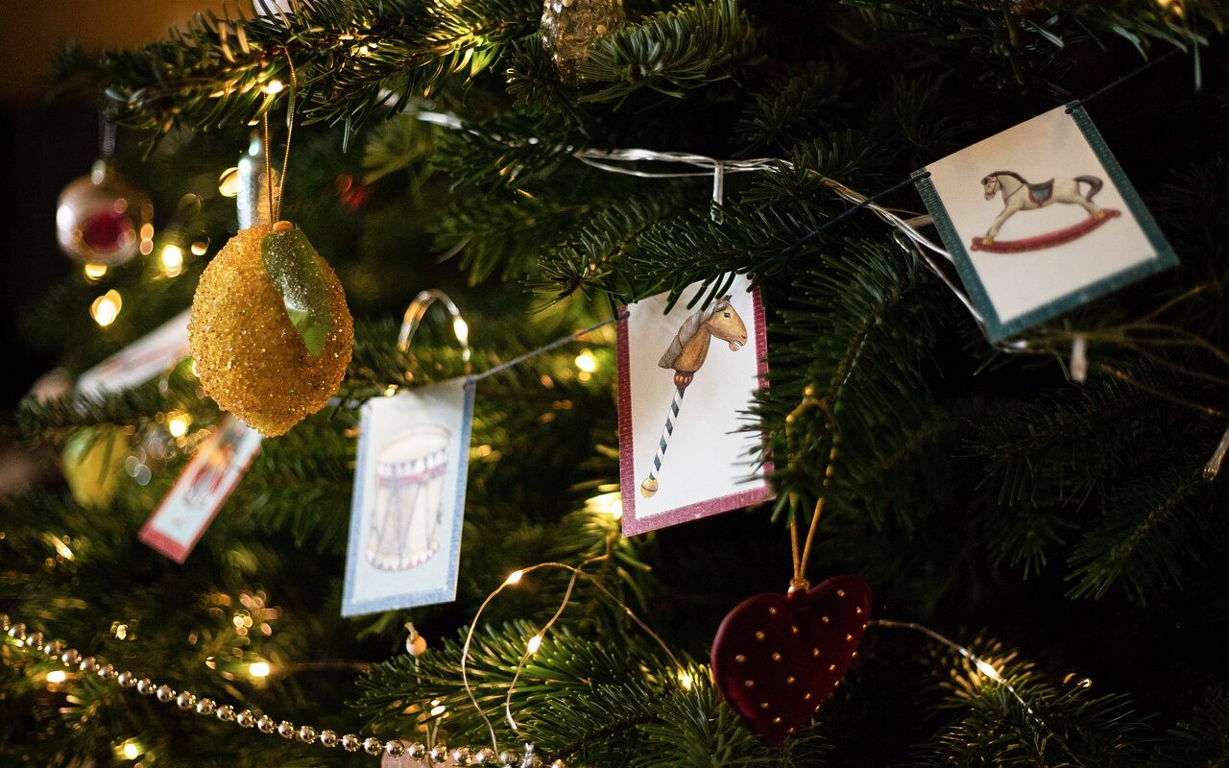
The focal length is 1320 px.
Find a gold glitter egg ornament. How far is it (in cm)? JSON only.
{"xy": [269, 329], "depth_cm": 53.1}
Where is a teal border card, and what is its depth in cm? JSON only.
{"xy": [1078, 294], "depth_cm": 43.3}
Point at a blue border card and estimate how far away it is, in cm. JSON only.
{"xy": [1040, 220], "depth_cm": 45.1}
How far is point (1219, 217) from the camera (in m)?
0.506
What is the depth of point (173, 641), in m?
0.671
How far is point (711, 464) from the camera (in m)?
0.515
